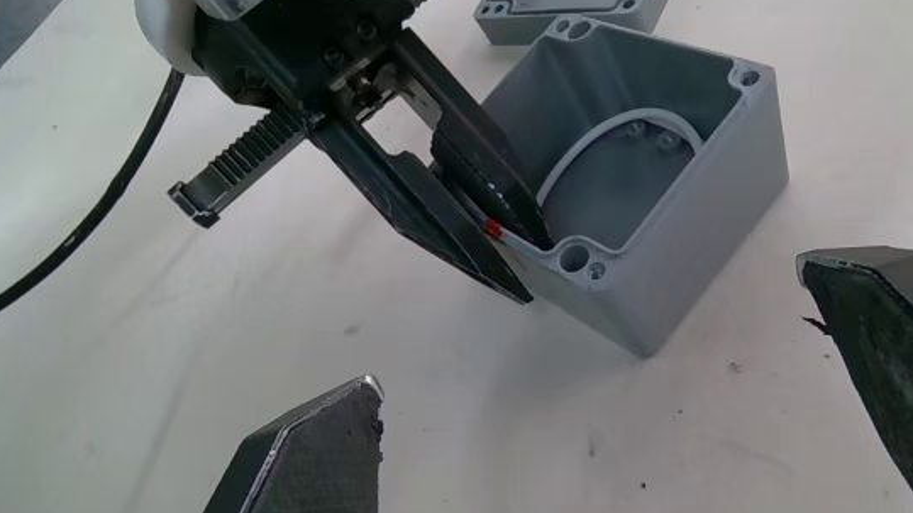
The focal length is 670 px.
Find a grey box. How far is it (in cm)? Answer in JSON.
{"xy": [681, 214], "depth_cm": 16.4}
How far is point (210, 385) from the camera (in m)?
0.263
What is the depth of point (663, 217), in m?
0.159
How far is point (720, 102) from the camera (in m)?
0.186
